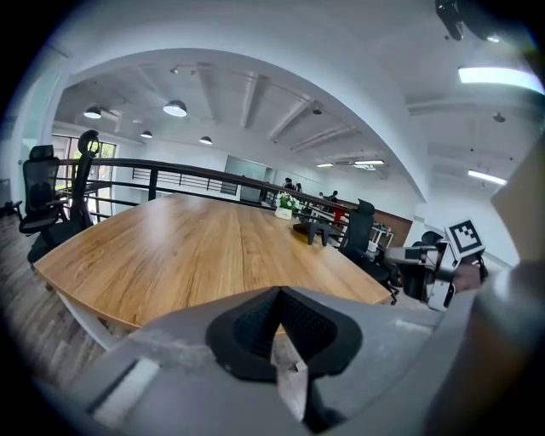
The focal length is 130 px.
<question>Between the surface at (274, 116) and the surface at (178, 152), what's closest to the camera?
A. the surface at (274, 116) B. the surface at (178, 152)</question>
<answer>A.</answer>
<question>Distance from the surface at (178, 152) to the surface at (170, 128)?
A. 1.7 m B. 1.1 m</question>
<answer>B.</answer>
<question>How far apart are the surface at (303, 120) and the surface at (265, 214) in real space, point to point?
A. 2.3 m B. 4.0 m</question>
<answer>B.</answer>
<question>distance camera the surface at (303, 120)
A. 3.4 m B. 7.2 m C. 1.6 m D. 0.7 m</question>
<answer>A.</answer>
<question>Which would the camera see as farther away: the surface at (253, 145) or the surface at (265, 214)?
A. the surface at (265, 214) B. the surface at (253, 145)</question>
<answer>B.</answer>
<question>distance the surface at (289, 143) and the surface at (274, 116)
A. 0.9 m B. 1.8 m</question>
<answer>B.</answer>
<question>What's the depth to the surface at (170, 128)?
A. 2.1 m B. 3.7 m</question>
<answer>B.</answer>
